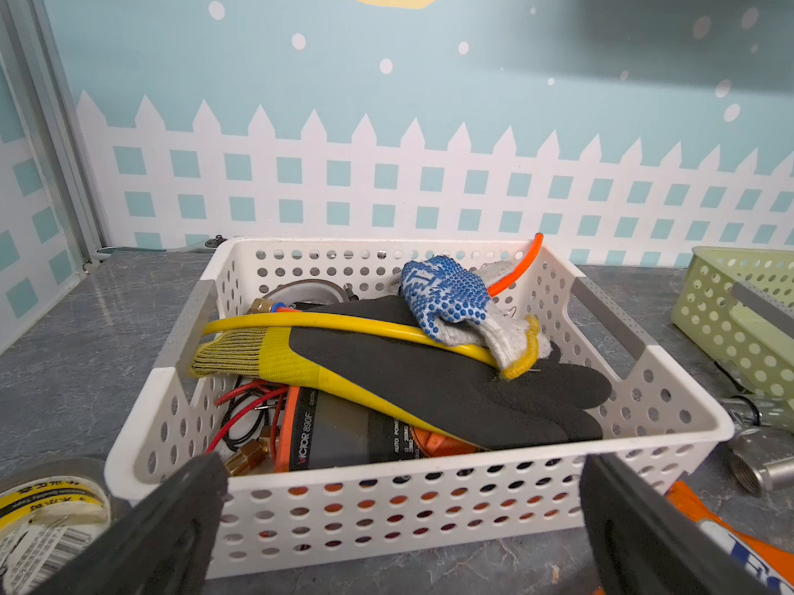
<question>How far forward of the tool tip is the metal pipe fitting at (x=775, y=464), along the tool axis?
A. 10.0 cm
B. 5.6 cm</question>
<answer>A.</answer>
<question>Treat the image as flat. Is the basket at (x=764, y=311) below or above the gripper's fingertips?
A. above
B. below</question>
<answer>A.</answer>
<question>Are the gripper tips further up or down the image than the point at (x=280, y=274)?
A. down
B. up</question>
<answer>A.</answer>
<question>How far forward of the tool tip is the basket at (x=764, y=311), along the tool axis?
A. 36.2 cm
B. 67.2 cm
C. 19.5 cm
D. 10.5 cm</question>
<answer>C.</answer>
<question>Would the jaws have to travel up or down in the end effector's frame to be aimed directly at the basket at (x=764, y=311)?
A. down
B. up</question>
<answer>A.</answer>
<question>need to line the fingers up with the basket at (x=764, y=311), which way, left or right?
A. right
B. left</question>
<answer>A.</answer>
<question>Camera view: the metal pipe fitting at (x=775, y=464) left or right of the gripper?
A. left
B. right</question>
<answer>B.</answer>
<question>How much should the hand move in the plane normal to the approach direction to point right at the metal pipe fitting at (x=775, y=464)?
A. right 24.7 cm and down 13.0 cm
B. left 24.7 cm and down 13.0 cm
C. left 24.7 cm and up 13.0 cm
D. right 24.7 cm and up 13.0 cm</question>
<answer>A.</answer>
